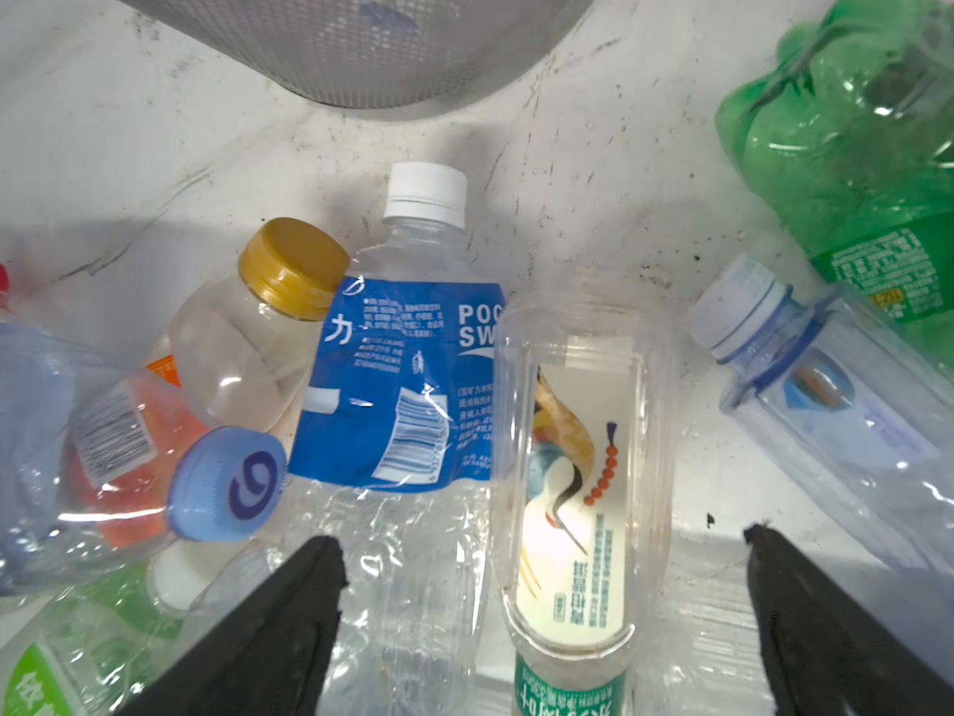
[request] What lateral offset do the fingertips have to make up to be aligned with the white-label bottle located at (573, 463)? Use cm.
[reply] Approximately 1.1 cm right.
